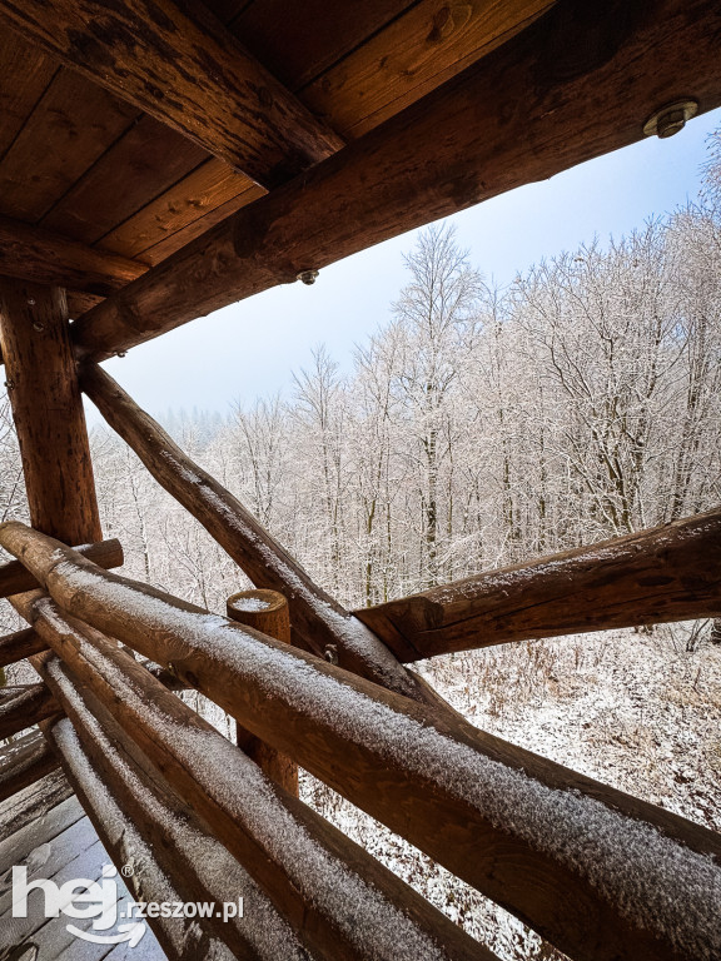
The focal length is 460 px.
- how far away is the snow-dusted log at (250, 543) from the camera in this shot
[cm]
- 146.2 centimeters
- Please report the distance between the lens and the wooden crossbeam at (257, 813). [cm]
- 92.6 centimeters
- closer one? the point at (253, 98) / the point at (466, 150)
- the point at (466, 150)
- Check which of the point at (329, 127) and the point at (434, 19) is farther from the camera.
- the point at (329, 127)
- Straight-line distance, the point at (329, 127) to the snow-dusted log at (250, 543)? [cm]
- 116.5 centimeters
